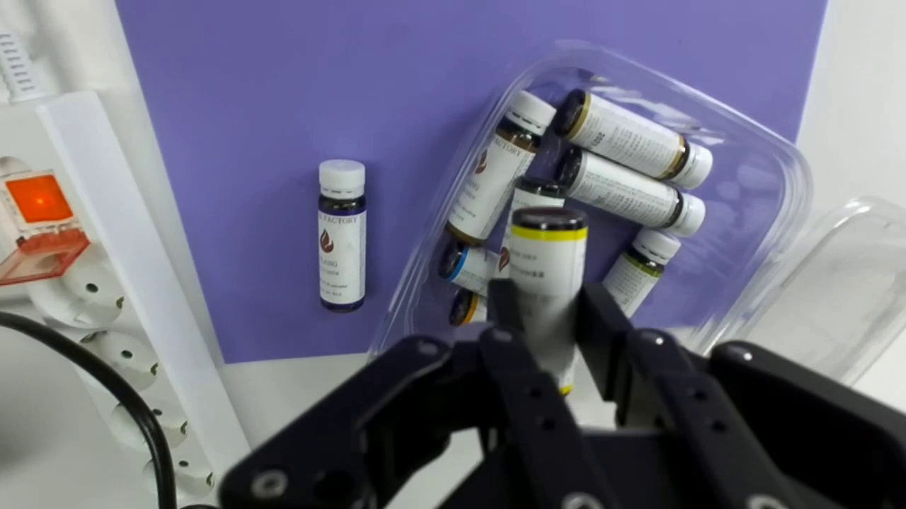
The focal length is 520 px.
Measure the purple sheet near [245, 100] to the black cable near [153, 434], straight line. 15.8 centimetres
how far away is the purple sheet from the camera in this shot 24.9 centimetres
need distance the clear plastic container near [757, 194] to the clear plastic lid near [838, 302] 10.7 centimetres
